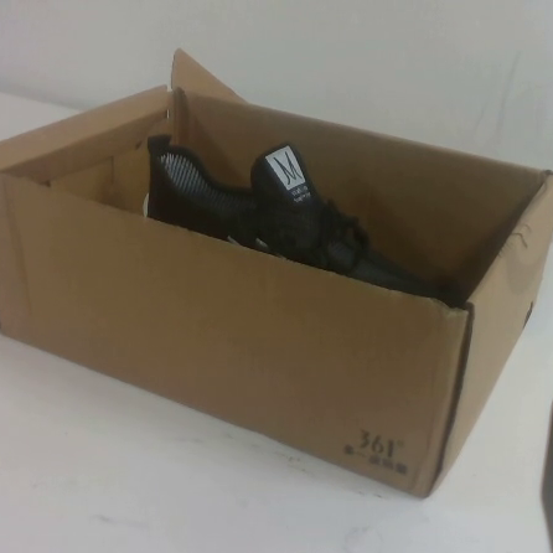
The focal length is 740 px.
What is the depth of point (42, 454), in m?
0.417
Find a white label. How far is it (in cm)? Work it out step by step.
Position in the image: (283, 161)
Endpoints: (276, 150), (297, 185)
Size in pixels = sqrt((297 - 276)^2 + (185 - 150)^2) = 41 px
Real size: about 2.7 cm
Depth = focal length * real size / size in pixels = 740 * 2.7 / 41 = 48.7 cm
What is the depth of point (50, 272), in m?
0.452
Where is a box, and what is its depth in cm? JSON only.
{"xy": [368, 377], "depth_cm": 37.4}
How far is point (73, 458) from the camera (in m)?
0.415
